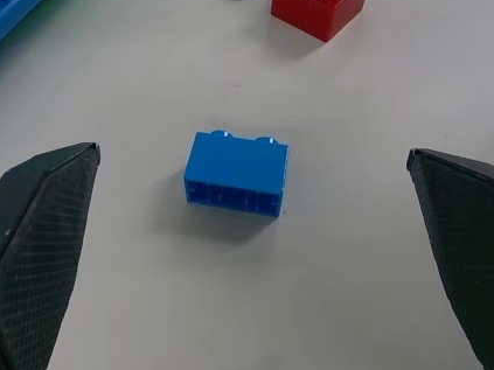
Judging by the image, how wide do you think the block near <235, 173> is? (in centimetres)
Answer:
3.1 centimetres
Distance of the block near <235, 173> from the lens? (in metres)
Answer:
0.147 metres
